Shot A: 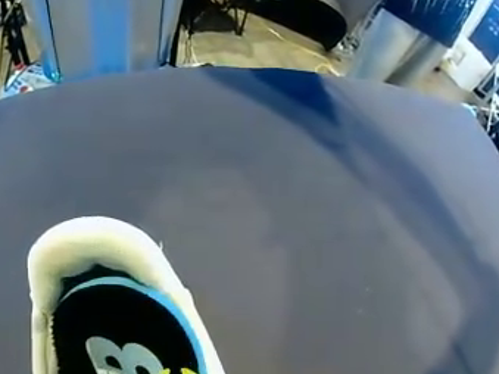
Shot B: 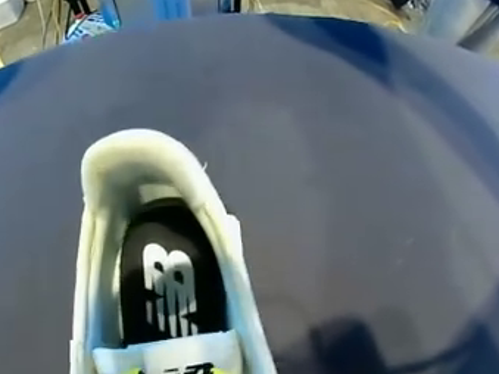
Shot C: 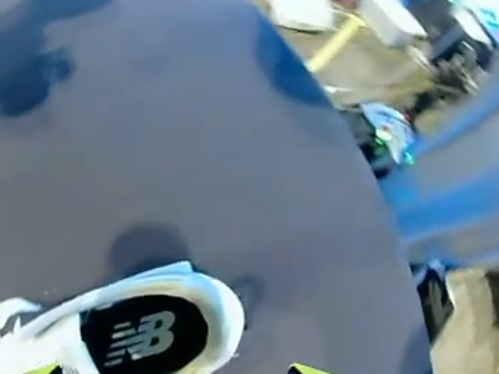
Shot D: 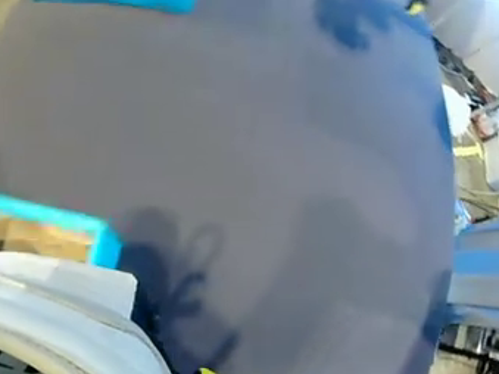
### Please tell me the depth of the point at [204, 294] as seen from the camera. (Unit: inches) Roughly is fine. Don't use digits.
fifteen inches

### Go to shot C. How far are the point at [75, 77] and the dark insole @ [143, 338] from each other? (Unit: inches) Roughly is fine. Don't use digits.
eleven inches

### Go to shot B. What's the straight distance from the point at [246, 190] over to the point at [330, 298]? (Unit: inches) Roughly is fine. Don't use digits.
four inches

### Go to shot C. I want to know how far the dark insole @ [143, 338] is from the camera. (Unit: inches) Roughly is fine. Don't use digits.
seven inches

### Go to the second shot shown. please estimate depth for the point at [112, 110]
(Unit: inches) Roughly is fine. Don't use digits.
ten inches

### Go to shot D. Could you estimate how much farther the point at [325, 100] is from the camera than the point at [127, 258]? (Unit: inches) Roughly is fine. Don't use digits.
six inches

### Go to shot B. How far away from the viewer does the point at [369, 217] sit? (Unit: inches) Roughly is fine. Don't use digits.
nine inches

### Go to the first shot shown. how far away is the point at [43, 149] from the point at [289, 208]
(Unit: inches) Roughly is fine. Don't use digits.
nine inches

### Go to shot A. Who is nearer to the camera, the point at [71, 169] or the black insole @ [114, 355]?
the black insole @ [114, 355]

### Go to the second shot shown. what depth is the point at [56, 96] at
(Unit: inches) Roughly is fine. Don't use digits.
ten inches

